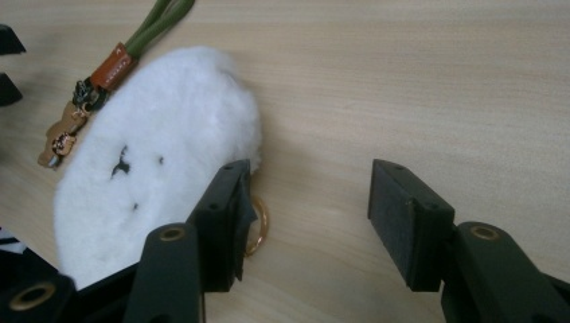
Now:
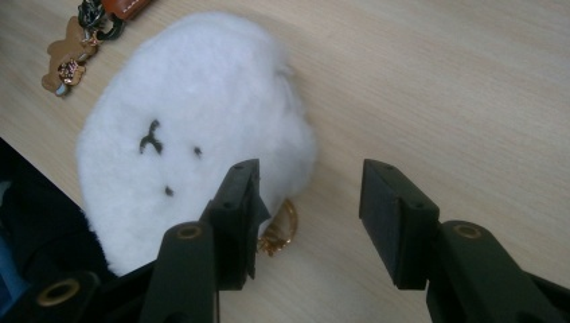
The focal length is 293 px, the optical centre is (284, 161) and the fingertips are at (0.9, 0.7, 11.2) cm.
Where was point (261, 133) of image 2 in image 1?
[212, 119]
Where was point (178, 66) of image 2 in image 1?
[141, 93]
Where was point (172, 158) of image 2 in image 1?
[137, 172]
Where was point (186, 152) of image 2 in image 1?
[150, 163]
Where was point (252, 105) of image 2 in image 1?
[201, 98]
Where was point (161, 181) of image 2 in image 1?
[129, 199]
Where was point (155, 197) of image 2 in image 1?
[122, 215]
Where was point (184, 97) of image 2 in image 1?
[146, 115]
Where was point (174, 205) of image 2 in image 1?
[138, 216]
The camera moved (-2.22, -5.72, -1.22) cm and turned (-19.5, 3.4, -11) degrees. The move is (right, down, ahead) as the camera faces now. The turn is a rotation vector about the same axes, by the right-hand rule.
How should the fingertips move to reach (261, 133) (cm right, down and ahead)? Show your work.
In image 1: (212, 119)
Lens distortion: small
With the camera's turn undone = (212, 119) rotated by (19.5, -3.4, 11) degrees = (204, -11)
Disparity in y = -11 - 133 = -144 px
Pixels from centre = -11 - 161 = -172 px
Depth = (focal length × move down - pixels from centre × move ahead) / disparity = (293 × (-5.72) - (-172) × (-1.22)) / (-144) = (-1675.96 - 209.84) / (-144) = -1885.8 / (-144) = 13.1 cm
Right of the camera = (x - centre x) × depth / focal length = (261 - 284) × 13.1 / 293 = -1.0 cm
Down from the camera = (y - centre y) × depth / focal length = (133 - 161) × 13.1 / 293 = -1.3 cm
From the fingertips = (right, down, depth) - fingertips = (-1.0, -1.3, 13.1) - (0.9, 0.7, 11.2) = (-1.9, -2.0, 1.9) cm
Between the fingers? no
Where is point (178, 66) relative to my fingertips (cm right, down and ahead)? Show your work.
In image 1: (141, 93)
Lens distortion: small
With the camera's turn undone = (141, 93) rotated by (19.5, -3.4, 11) degrees = (121, -67)
Disparity in y = -67 - 66 = -133 px
Pixels from centre = -67 - 161 = -228 px
Depth = (focal length × move down - pixels from centre × move ahead) / disparity = (293 × (-5.72) - (-228) × (-1.22)) / (-133) = (-1675.96 - 278.16) / (-133) = -1954.12 / (-133) = 14.7 cm
Right of the camera = (x - centre x) × depth / focal length = (178 - 284) × 14.7 / 293 = -5.3 cm
Down from the camera = (y - centre y) × depth / focal length = (66 - 161) × 14.7 / 293 = -4.8 cm
From the fingertips = (right, down, depth) - fingertips = (-5.3, -4.8, 14.7) - (0.9, 0.7, 11.2) = (-6.2, -5.5, 3.5) cm
Between the fingers? no
